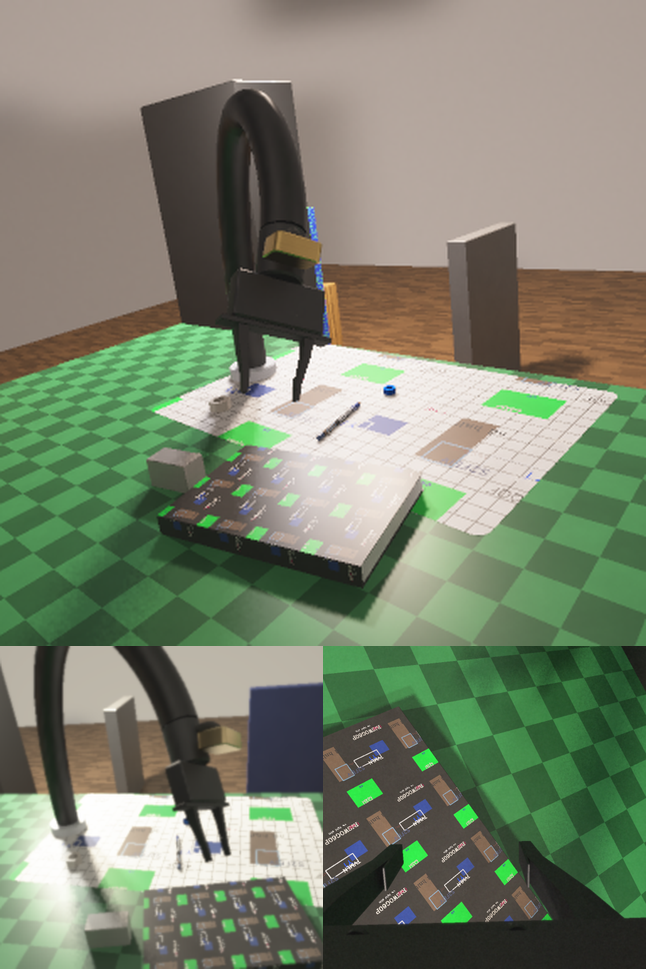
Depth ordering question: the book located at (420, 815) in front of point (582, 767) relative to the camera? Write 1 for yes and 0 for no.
1
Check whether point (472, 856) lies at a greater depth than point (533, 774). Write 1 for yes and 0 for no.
0
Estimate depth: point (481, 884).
0.267 m
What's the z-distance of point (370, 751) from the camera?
0.259 m
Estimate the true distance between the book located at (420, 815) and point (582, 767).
0.236 m
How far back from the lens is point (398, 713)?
0.280 m
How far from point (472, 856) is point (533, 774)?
0.140 m
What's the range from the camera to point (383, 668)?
0.313 m
